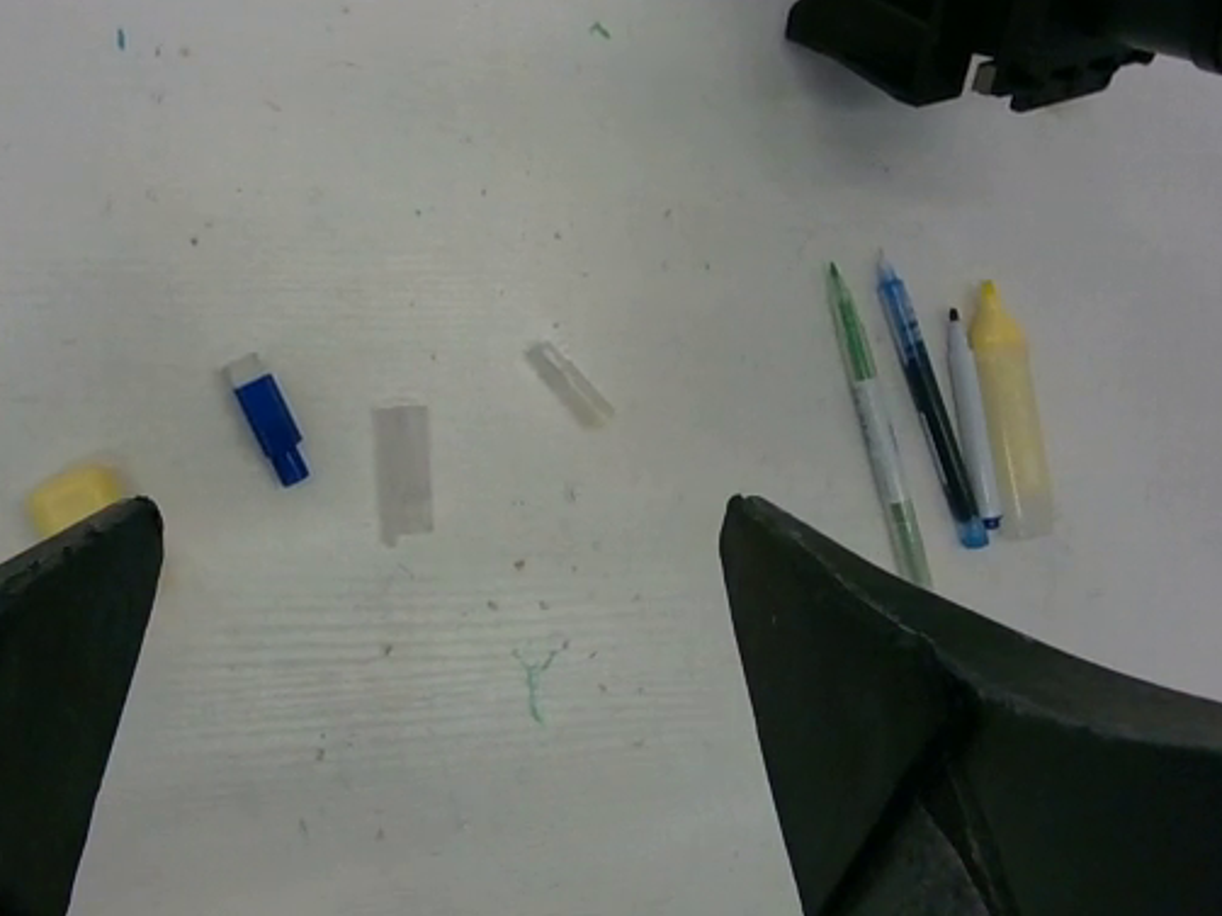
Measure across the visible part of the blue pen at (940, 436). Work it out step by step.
Real size ≈ 12.2 cm
Opposite edges: (880, 253), (976, 547)
Size in pixels = sqrt((976 - 880)^2 + (547 - 253)^2) = 309 px
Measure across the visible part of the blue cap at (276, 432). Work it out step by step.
Real size ≈ 4.1 cm
Opposite edges: (240, 360), (301, 482)
Size in pixels = sqrt((301 - 240)^2 + (482 - 360)^2) = 136 px
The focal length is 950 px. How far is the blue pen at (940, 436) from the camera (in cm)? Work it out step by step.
Depth = focal length * real size / size in pixels = 950 * 12.2 / 309 = 37.5 cm
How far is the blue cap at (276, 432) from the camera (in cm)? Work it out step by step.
Depth = focal length * real size / size in pixels = 950 * 4.1 / 136 = 28.6 cm
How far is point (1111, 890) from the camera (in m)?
0.061
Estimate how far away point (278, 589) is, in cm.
28.6
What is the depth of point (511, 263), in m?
0.319
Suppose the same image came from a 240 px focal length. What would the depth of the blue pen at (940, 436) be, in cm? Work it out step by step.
Depth = focal length * real size / size in pixels = 240 * 12.2 / 309 = 9.5 cm
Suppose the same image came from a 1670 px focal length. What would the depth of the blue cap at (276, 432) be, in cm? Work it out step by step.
Depth = focal length * real size / size in pixels = 1670 * 4.1 / 136 = 50.3 cm
